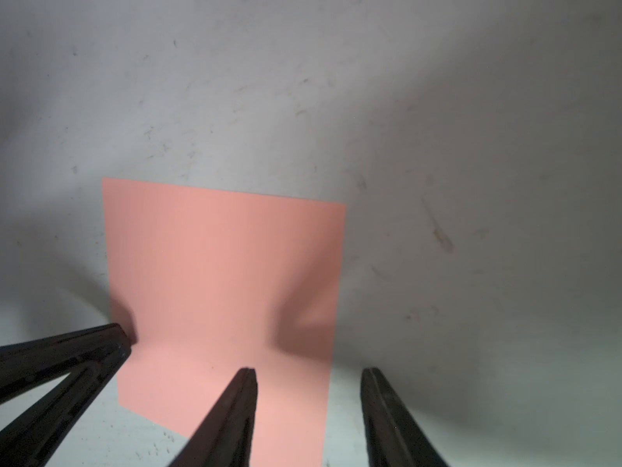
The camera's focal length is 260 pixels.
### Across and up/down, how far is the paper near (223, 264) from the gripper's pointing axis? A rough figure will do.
Left by 4 centimetres, up by 3 centimetres.

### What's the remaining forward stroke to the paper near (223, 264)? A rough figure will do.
3 centimetres.

